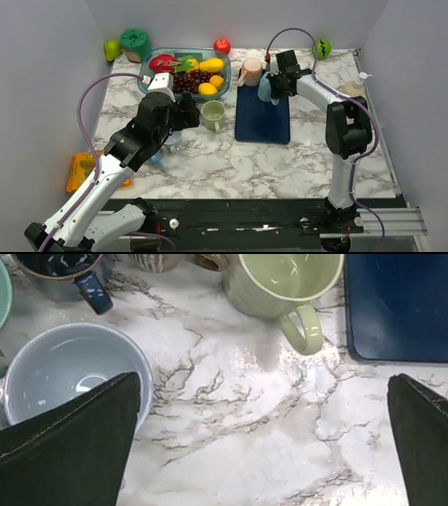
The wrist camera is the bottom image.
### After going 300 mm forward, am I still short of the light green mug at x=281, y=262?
No

